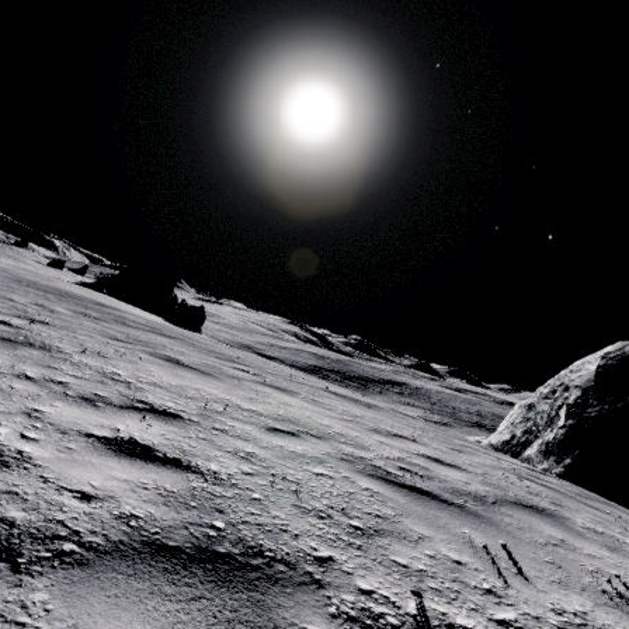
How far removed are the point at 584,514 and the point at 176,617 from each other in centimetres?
593

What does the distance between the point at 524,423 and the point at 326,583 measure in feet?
40.4

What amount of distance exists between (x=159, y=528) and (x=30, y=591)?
635 mm

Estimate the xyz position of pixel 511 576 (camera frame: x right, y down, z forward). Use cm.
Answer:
(119, 160, 282)

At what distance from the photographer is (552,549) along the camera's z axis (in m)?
3.65

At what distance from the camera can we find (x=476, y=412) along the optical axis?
215ft

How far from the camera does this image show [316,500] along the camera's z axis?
2.93 meters

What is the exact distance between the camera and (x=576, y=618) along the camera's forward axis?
2545 mm

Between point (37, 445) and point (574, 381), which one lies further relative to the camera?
point (574, 381)

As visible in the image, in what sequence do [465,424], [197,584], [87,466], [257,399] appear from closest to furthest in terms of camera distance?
[197,584], [87,466], [257,399], [465,424]

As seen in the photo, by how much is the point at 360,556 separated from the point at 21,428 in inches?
78.9

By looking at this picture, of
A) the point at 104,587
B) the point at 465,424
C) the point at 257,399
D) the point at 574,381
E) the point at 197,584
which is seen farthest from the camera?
the point at 465,424

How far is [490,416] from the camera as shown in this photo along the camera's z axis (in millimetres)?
64694

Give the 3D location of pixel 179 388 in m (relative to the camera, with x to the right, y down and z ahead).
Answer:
(-1.55, 0.85, 5.09)

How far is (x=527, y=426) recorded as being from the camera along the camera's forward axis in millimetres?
12461

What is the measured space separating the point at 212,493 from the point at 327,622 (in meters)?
1.00

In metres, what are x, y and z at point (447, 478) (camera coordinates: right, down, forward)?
(1.42, 1.77, 4.93)

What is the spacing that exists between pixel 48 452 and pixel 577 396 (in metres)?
12.2

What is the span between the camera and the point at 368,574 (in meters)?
2.21

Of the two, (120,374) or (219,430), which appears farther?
(120,374)

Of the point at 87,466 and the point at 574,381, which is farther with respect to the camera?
the point at 574,381

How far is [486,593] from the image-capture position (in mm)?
2464

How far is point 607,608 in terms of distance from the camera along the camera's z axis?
284 cm
